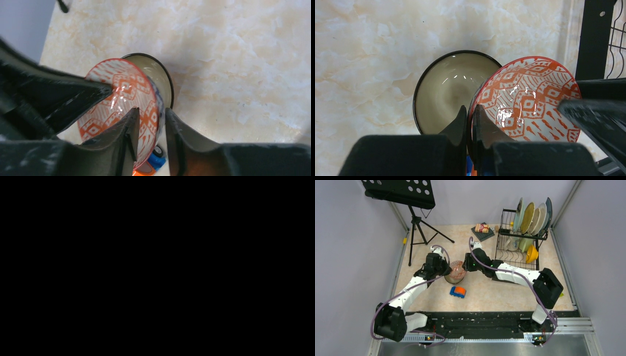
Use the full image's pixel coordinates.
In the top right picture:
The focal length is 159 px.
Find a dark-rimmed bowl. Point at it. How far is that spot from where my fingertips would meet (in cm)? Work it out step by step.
Where the fingertips would meet: at (473, 108), depth ≈ 14.9 cm
Dark-rimmed bowl: at (443, 91), depth ≈ 24.3 cm
Forward = object depth − fingertip depth = 24.3 − 14.9 = 9.4 cm
Right of the fingertips ≈ -4.5 cm
Down from the fingertips ≈ -1.3 cm
Total distance = √(forward² + right² + down²) = √(9.4² + (-4.5)² + (-1.3)²) = 10.5 cm
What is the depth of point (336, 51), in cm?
19.1
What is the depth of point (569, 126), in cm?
15.8
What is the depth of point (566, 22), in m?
0.328
